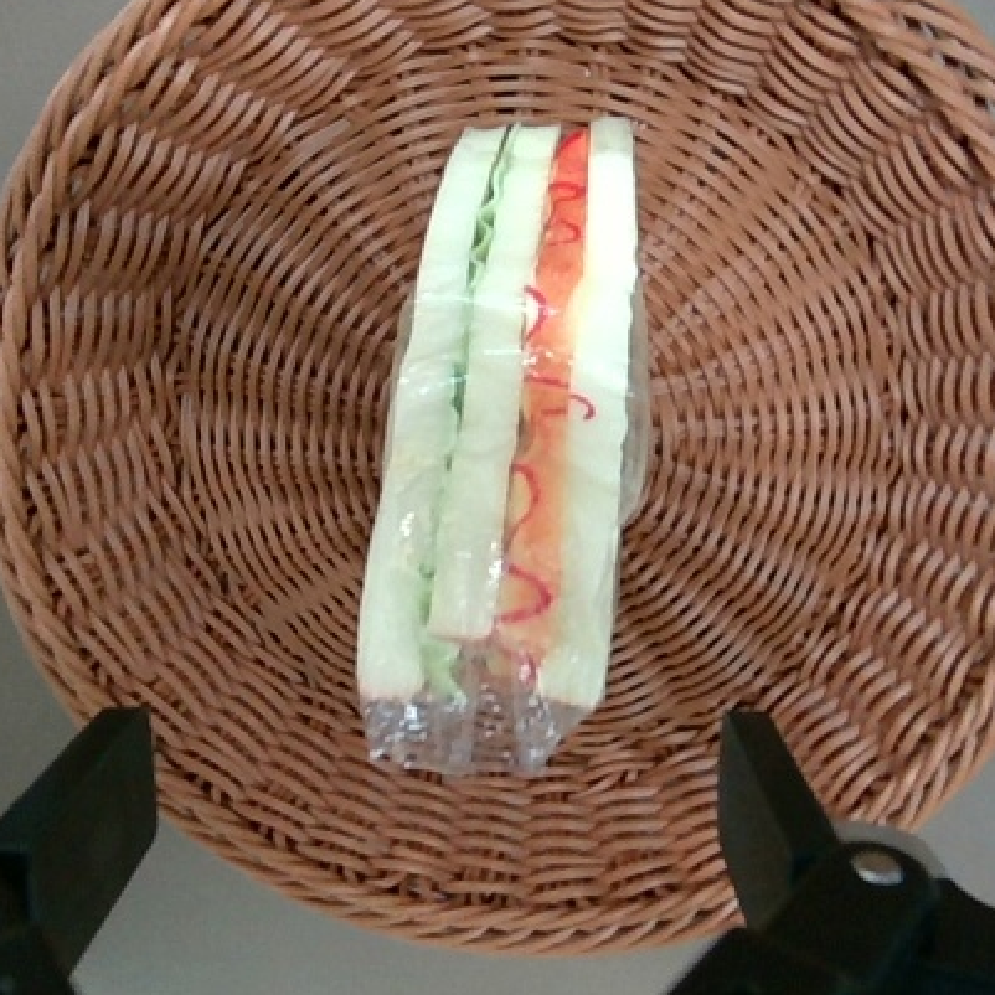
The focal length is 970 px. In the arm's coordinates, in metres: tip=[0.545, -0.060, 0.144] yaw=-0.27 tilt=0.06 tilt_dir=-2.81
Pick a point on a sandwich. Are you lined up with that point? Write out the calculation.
Sandwich: at (509, 432)
Where the gripper would land: (451, 692)
Error right in the image ≈ 0.010 m
Error up in the image ≈ 0.042 m
Image right, in the arm's axes = (cos(yaw), sin(yaw)) = (cos(-0.27), sin(-0.27)) = (0.964, -0.267)
Image up, in the arm's axes = (-sin(yaw), cos(yaw)) = (0.267, 0.964)
Move = error right · image right + error up · image up = 0.010 · (0.964, -0.267) + 0.042 · (0.267, 0.964) = (0.021, 0.038) m
New position = tip + move = (0.545, -0.060) + (0.021, 0.038) = (0.566, -0.022) m
Distance to move = √(0.021² + 0.038²) = 0.043 m
Lined up (within 0.02 m)? 0.043 ≥ 0.02, so no
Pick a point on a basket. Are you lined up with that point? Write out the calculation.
Basket: at (165, 306)
Where the gripper would land: (451, 692)
Error right in the image ≈ -0.096 m
Error up in the image ≈ 0.061 m
Image right, in the arm's axes = (cos(yaw), sin(yaw)) = (cos(-0.27), sin(-0.27)) = (0.964, -0.267)
Image up, in the arm's axes = (-sin(yaw), cos(yaw)) = (0.267, 0.964)
Move = error right · image right + error up · image up = -0.096 · (0.964, -0.267) + 0.061 · (0.267, 0.964) = (-0.076, 0.084) m
New position = tip + move = (0.545, -0.060) + (-0.076, 0.084) = (0.469, 0.024) m
Distance to move = √((-0.076)² + 0.084²) = 0.113 m
Lined up (within 0.02 m)? 0.113 ≥ 0.02, so no
